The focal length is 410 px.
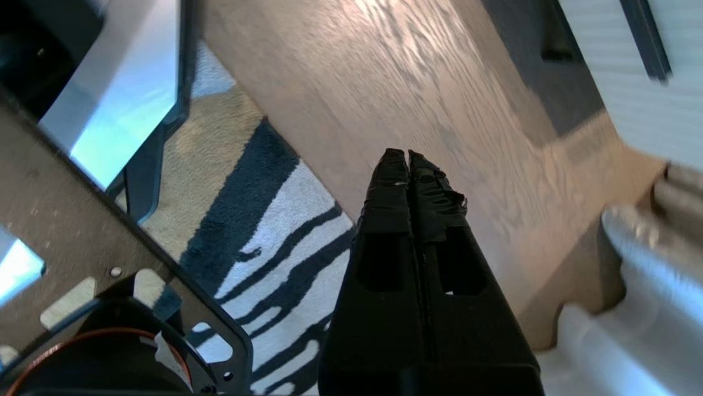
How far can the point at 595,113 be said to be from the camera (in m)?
0.75

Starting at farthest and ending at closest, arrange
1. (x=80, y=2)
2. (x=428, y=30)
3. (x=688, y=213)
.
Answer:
(x=688, y=213) → (x=428, y=30) → (x=80, y=2)

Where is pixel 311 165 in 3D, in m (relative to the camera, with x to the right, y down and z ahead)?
(-0.068, -0.056, 0.704)

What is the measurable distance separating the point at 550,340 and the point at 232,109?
82.6cm

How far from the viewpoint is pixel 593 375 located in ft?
2.68

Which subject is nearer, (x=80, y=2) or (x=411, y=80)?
(x=80, y=2)

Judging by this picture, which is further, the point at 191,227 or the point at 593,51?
the point at 191,227

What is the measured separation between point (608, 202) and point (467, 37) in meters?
0.46

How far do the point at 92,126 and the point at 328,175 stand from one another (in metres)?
0.37

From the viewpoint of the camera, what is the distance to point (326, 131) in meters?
0.69

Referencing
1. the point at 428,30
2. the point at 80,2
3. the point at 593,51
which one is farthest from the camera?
the point at 428,30

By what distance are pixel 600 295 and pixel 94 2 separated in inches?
40.03

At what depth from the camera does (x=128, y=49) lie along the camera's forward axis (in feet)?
1.29

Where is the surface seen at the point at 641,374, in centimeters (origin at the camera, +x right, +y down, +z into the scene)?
(52.1, 31.6, 72.0)

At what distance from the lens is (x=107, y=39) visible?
1.266 feet

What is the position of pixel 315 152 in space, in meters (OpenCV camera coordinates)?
(-0.061, -0.077, 0.698)

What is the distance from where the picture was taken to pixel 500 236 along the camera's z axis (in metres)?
0.80

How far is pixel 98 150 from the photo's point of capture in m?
0.42

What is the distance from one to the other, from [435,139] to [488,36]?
0.19 meters

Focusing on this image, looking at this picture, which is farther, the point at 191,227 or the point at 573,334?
the point at 573,334

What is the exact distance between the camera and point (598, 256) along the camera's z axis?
33.70 inches

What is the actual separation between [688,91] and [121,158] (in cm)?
62.6

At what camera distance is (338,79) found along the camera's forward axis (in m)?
0.67
